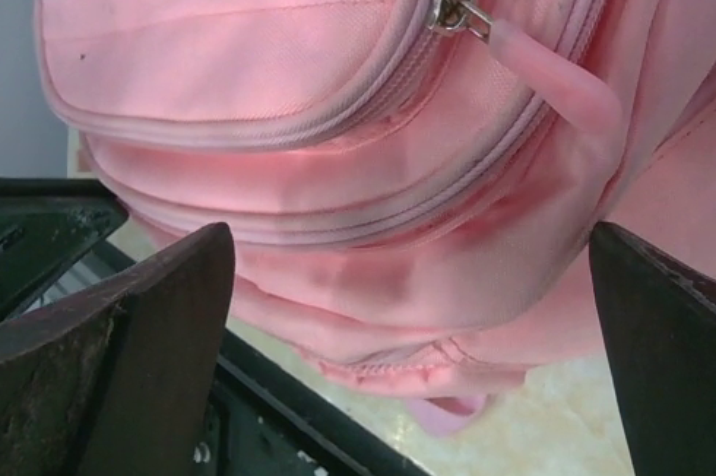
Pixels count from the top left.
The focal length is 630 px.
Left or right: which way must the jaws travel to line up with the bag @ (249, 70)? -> left
